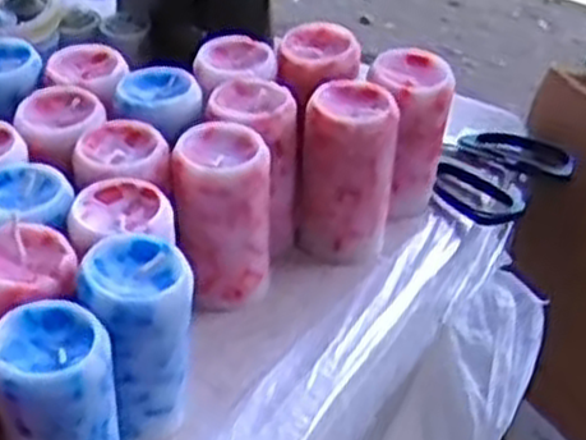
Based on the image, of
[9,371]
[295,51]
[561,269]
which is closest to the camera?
[9,371]

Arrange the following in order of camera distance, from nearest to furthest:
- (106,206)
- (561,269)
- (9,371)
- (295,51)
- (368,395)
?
1. (9,371)
2. (106,206)
3. (368,395)
4. (295,51)
5. (561,269)

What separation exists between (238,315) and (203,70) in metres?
0.15

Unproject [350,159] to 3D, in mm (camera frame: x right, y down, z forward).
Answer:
(32, -34, 567)

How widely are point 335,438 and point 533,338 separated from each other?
170 millimetres

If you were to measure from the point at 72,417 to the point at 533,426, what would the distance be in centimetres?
48.0

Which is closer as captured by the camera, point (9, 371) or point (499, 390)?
point (9, 371)

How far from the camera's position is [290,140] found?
0.56 meters

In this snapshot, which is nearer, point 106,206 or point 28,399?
point 28,399

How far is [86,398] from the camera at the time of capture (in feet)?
1.31

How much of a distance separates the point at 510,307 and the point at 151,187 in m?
0.26

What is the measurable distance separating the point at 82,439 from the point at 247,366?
14.0 centimetres

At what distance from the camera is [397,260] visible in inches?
23.45

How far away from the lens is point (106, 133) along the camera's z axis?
52.8 cm

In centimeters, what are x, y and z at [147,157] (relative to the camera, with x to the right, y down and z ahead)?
(-7.5, -3.2, 51.4)

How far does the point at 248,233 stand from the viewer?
1.756 ft

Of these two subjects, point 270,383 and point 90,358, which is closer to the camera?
point 90,358

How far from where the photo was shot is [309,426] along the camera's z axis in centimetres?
50.1

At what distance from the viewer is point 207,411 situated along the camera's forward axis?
50.5 cm

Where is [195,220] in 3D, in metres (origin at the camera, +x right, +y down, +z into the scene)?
(-0.051, 0.000, 0.526)

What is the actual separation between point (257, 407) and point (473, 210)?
21.1 cm

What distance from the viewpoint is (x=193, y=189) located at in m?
0.51

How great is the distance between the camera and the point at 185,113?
0.56 meters
